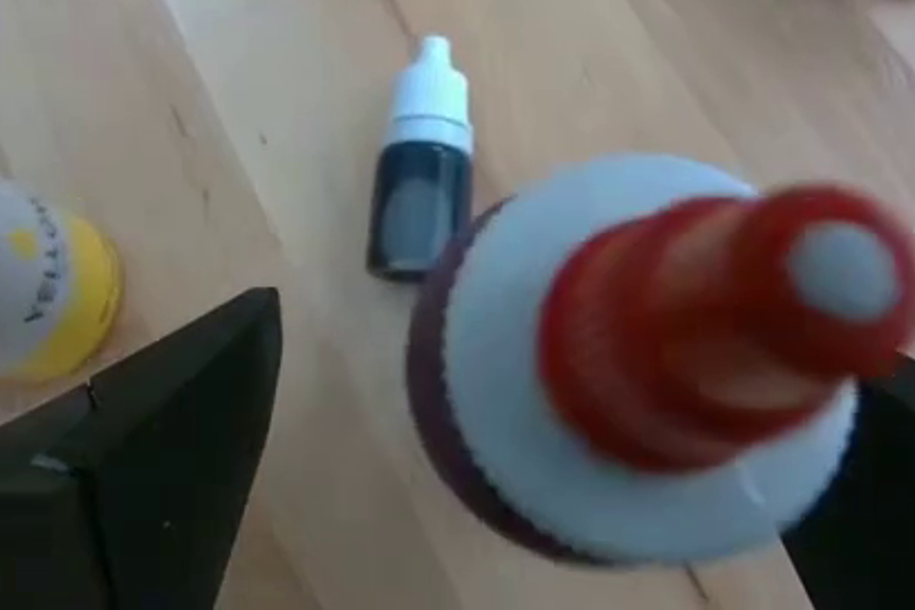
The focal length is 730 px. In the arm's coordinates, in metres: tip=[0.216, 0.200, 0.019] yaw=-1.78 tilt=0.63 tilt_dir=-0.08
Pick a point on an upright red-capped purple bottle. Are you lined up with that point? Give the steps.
Upright red-capped purple bottle: at (660, 364)
Spot straight below the gripper: (513, 323)
Offset right in the image ≈ 0.008 m
Offset up in the image ≈ -0.009 m
Image right, in the arm's axes = (cos(yaw), sin(yaw)) = (cos(-1.78), sin(-1.78)) = (-0.208, -0.978)
Image up, in the arm's axes = (-sin(yaw), cos(yaw)) = (0.978, -0.208)
Move = offset right × image right + offset up × image up = 0.008 × (-0.208, -0.978) + (-0.009) × (0.978, -0.208) = (-0.010, -0.006) m
Target = tip + move = (0.216, 0.200) + (-0.010, -0.006) = (0.206, 0.194) m
Length of the move = √((-0.010)² + (-0.006)²) = 0.012 m
Lined up (within 0.02 m)? 0.012 < 0.02, so yes
